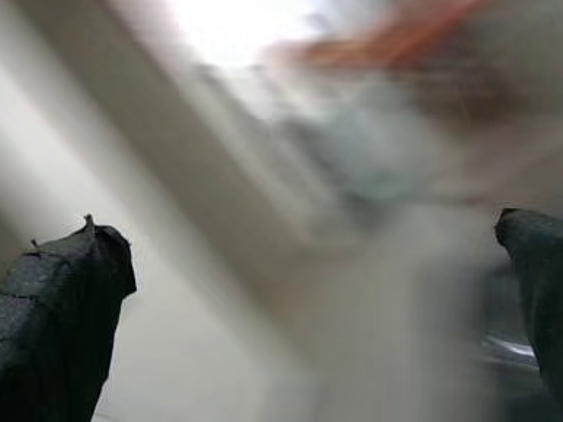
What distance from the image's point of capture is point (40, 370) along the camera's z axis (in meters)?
0.069

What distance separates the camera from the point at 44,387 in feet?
0.231

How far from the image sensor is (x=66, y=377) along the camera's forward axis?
76 millimetres

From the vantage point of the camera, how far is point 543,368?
0.311 ft

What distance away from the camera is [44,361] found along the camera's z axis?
7.0 cm

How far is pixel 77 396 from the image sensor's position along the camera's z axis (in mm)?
80

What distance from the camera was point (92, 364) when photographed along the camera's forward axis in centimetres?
8.5

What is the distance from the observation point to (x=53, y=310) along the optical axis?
0.246 feet

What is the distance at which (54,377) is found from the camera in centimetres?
7.3
